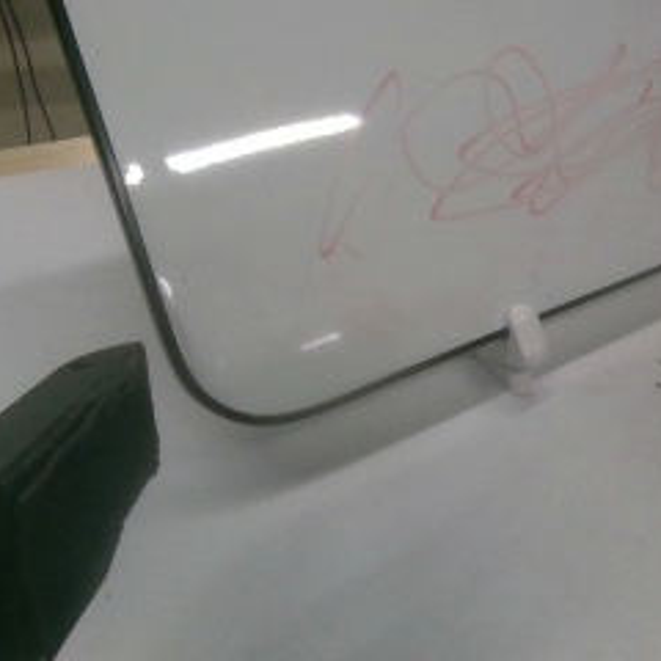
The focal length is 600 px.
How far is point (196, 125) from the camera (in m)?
0.179
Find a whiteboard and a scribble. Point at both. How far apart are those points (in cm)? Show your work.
Whiteboard: pixel (397, 169), depth ≈ 20.7 cm
Scribble: pixel (502, 141), depth ≈ 22.7 cm
Offset in the image plane ≈ 4.4 cm
Depth offset = 22.7 - 20.7 = 2.0 cm
Distance = √(offset in the image plane² + depth offset²) = √(4.4² + 2.0²) = 4.8 cm
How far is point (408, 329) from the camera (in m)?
0.204
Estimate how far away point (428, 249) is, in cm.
21.0
